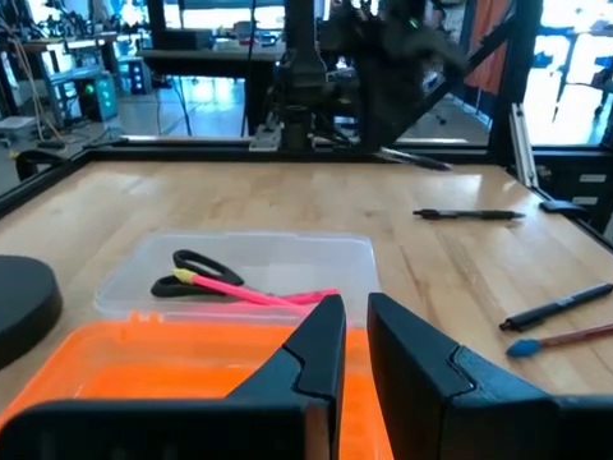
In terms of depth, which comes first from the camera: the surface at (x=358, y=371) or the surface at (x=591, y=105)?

surface at (x=358, y=371)

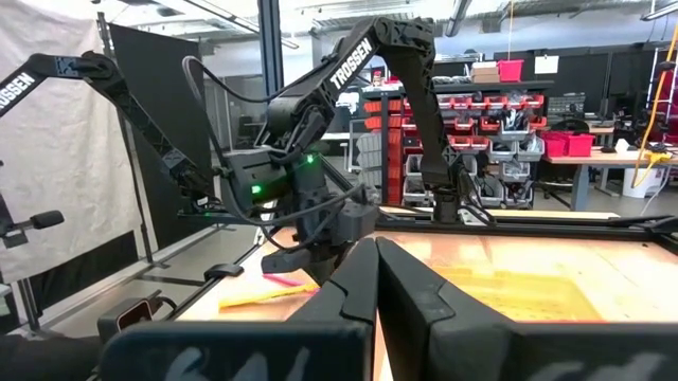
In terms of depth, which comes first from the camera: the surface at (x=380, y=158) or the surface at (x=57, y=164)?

surface at (x=57, y=164)

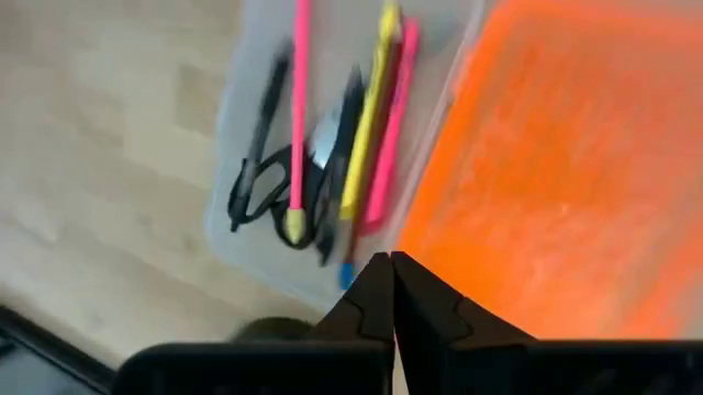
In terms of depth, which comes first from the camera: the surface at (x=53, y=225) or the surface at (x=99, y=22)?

surface at (x=99, y=22)

